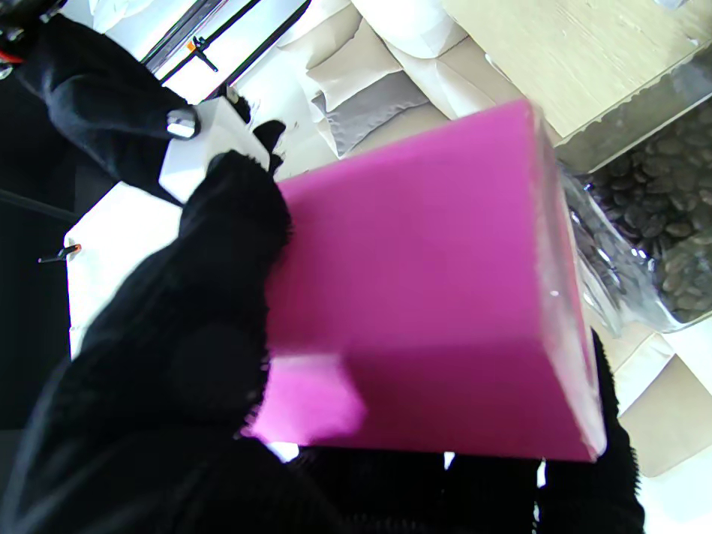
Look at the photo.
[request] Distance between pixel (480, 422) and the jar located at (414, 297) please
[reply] ~2.9 cm
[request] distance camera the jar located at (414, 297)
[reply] ~7.6 cm
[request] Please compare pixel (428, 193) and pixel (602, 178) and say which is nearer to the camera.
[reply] pixel (428, 193)
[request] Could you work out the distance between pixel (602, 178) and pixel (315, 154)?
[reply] ~72.1 cm
